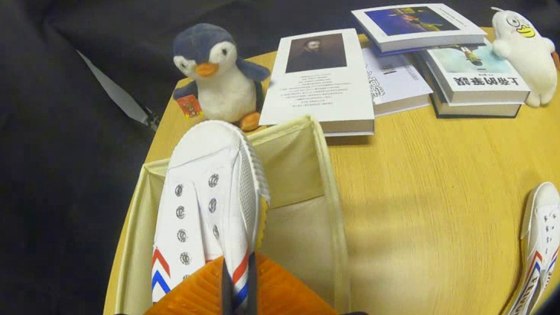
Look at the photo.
1. Need depth of the plush penguin at pixel (215, 76) from the camera. Report lengths in inches. Use a full sentence.
From the viewpoint of this photo, the plush penguin at pixel (215, 76) is 14.8 in away.
2. From the camera's point of view, which is nearer: the white book at pixel (322, 80) or the surface at (408, 259)? Use a full sentence.
Of the white book at pixel (322, 80) and the surface at (408, 259), the one in front from the camera's view is the surface at (408, 259).
3. What distance separates the white canvas shoe at pixel (207, 203) from the camera? Report lengths in inches. Use a full sentence.
The estimated depth of the white canvas shoe at pixel (207, 203) from the camera is 5.6 in.
4. Work out how far the round wooden tabletop at pixel (430, 219) is from the plush penguin at pixel (215, 76). Report lengths in inches. Use a full sentence.
A string stretched from the round wooden tabletop at pixel (430, 219) to the plush penguin at pixel (215, 76) would measure 15.6 in.
5. Of the surface at (441, 107) and the round wooden tabletop at pixel (430, 219), which one is farther from the camera? Use a full sentence.
As for the round wooden tabletop at pixel (430, 219) and the surface at (441, 107), the farther away is the surface at (441, 107).
